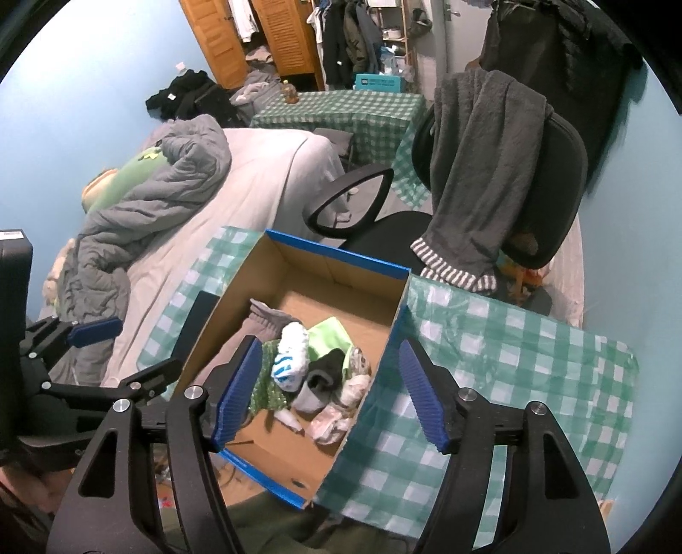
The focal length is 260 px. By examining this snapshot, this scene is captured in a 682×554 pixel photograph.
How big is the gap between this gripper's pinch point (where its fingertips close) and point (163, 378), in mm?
113

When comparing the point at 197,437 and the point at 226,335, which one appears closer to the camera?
the point at 197,437

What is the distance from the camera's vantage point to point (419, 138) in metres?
0.576

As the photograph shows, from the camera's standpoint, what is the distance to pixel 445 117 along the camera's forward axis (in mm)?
483

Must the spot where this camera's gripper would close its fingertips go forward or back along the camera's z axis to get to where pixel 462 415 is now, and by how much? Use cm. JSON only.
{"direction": "back", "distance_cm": 5.3}

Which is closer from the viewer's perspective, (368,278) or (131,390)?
(131,390)

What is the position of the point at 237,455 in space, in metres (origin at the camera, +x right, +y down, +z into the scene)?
(-0.114, 0.222, 0.256)

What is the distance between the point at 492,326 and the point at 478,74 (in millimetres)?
524

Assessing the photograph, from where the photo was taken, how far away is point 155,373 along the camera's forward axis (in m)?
0.132

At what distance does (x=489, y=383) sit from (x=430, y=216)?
0.556 metres

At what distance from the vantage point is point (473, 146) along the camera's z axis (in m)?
0.476

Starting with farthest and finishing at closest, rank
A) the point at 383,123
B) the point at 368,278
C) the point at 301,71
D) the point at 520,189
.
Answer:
1. the point at 301,71
2. the point at 383,123
3. the point at 520,189
4. the point at 368,278

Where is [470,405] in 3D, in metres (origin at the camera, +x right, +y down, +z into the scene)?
(0.050, 0.046, 0.076)

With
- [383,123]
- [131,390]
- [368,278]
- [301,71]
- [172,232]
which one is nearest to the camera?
[131,390]

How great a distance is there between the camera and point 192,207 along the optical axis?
3.344ft

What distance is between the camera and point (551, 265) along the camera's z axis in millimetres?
665

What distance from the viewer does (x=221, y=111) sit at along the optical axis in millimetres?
1550

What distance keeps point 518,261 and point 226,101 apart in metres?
2.074

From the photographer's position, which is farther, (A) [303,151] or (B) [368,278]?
(A) [303,151]

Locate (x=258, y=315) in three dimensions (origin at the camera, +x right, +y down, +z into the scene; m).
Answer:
(-0.100, 0.055, 0.357)

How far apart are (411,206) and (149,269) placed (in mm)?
1351

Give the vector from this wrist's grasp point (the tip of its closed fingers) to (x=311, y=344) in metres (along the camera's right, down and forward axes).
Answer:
(-0.029, 0.069, 0.268)

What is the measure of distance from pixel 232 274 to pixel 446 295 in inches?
15.60

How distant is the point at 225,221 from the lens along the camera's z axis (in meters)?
0.955

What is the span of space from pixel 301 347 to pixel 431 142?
0.569m

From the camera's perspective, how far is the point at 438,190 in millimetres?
631

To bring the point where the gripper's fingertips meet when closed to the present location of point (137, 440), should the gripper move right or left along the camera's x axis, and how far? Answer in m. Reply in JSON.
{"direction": "left", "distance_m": 0.070}
